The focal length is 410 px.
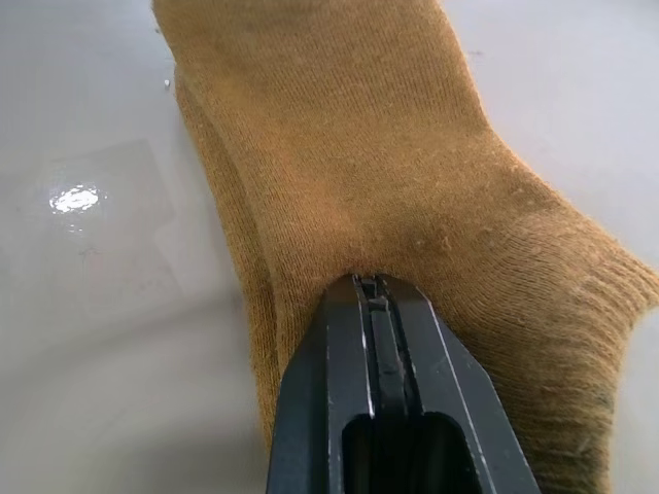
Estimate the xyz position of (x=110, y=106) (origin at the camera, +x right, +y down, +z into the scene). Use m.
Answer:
(-0.070, -0.046, 0.132)

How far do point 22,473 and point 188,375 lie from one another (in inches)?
1.46

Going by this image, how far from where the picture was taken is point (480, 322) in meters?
0.084

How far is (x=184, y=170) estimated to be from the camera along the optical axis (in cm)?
11.9

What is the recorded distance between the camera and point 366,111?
113 mm

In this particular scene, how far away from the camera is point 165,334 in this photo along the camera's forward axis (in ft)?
0.320

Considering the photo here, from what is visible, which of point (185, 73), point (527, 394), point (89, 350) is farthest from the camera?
point (185, 73)

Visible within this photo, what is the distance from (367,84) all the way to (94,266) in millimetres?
89

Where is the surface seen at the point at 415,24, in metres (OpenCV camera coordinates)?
(0.027, -0.064, 0.115)

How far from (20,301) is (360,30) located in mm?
116

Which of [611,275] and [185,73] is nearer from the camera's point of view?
[611,275]

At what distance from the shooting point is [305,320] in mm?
88

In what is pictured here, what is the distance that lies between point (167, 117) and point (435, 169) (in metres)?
0.085

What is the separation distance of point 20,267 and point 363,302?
9.0 cm

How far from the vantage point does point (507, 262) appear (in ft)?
0.294

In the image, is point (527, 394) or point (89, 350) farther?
point (89, 350)

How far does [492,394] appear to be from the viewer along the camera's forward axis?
2.39 inches

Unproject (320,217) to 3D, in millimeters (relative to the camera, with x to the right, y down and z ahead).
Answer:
(-1, -7, 97)

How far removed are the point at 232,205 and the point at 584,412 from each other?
8.8 cm

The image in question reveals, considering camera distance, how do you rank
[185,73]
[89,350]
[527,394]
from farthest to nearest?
[185,73]
[89,350]
[527,394]

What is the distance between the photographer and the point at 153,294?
10.2 cm

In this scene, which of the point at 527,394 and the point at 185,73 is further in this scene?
the point at 185,73

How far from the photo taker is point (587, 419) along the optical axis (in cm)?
6.8
